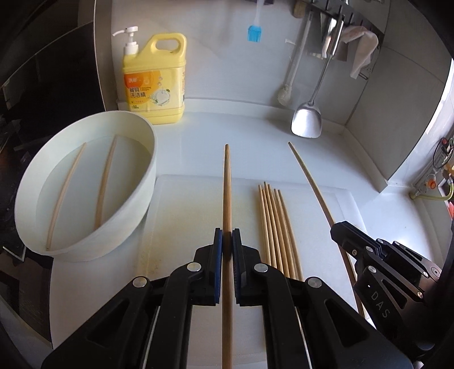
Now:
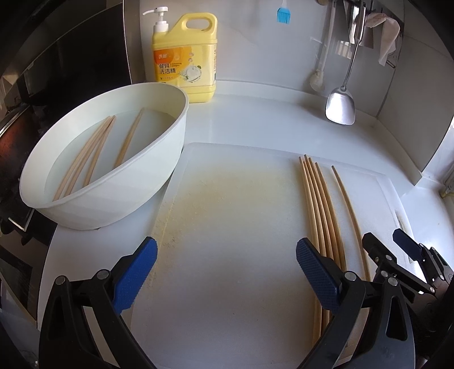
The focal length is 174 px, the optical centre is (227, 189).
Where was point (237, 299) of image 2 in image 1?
[208, 309]
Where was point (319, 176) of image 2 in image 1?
[276, 204]
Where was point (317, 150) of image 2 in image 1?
[279, 172]
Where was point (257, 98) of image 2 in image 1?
[224, 115]
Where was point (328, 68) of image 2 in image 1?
[297, 82]
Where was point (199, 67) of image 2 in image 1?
[168, 90]
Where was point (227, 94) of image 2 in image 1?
[196, 111]
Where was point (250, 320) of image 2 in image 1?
[220, 324]
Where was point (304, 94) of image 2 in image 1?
[271, 108]
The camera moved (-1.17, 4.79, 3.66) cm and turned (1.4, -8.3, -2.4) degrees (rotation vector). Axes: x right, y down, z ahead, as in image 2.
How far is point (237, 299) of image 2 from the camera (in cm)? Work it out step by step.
Match in image 1: (208, 309)
Lens distortion: too large to triangulate
Depth by eye ≈ 12.5 cm
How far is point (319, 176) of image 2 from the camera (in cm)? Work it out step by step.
Match in image 1: (276, 204)
Lens distortion: too large to triangulate
Depth by eye ≈ 21.2 cm
